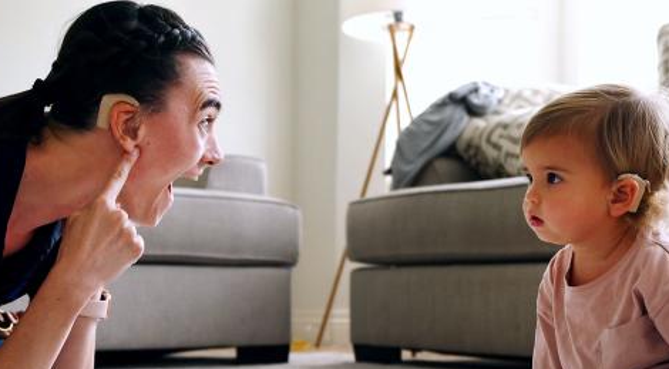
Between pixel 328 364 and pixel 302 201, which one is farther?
pixel 302 201

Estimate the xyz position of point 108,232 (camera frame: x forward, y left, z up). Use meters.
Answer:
(1.03, 0.23, -0.05)

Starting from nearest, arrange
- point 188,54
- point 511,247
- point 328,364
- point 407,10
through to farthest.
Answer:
point 188,54 < point 511,247 < point 328,364 < point 407,10

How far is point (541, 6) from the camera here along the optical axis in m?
4.23

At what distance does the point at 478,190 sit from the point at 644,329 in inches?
51.4

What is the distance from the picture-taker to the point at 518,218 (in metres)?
2.43

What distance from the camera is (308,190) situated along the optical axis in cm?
410

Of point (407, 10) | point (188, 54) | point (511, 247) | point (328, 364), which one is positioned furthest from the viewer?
point (407, 10)

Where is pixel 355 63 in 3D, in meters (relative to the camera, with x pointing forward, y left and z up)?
(3.98, -0.08, 0.47)

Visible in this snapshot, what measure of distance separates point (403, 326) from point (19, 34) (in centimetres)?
184

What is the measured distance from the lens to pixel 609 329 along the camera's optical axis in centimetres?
127

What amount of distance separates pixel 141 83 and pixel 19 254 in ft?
0.83

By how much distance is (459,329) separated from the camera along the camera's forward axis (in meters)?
2.62

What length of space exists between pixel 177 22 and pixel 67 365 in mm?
442

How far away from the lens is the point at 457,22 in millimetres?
3661

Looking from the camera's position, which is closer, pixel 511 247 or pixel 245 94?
pixel 511 247

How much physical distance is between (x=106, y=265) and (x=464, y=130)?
209 cm

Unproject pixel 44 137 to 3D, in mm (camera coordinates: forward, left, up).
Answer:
(1094, 317, 52)

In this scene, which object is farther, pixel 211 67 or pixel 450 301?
pixel 450 301

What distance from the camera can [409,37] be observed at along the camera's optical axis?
3686 millimetres

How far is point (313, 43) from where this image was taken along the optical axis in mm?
4133

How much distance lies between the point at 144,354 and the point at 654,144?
7.17 ft

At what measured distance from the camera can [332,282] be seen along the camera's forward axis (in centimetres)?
400
